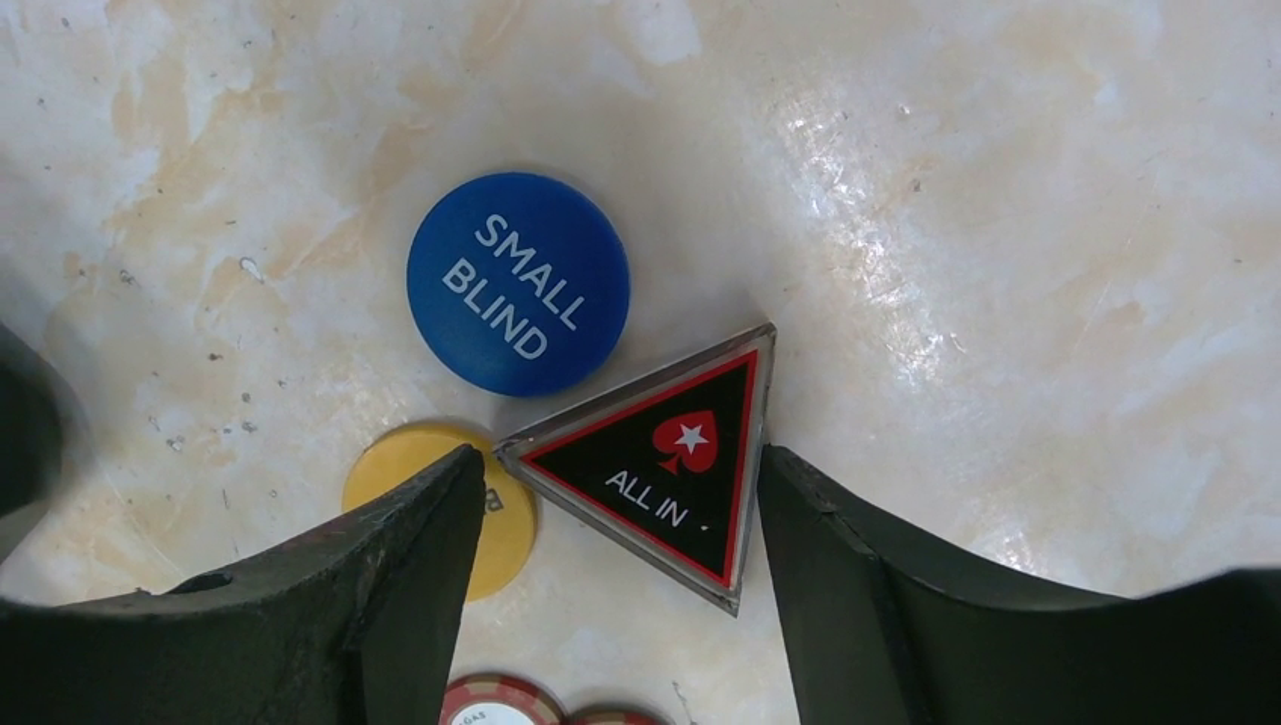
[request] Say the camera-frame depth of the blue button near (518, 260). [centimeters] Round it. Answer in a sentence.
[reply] From where the picture was taken, the blue button near (518, 260) is about 14 cm away.
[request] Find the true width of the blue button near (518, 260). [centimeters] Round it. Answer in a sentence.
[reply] The real-world width of the blue button near (518, 260) is close to 5 cm.
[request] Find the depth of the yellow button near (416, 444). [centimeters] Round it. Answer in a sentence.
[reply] The z-distance from the camera to the yellow button near (416, 444) is 15 cm.
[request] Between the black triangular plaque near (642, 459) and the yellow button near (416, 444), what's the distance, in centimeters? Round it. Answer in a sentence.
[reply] The straight-line distance between the black triangular plaque near (642, 459) and the yellow button near (416, 444) is 5 cm.
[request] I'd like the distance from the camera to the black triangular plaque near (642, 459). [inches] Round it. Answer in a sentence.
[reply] The depth of the black triangular plaque near (642, 459) is 6 in.
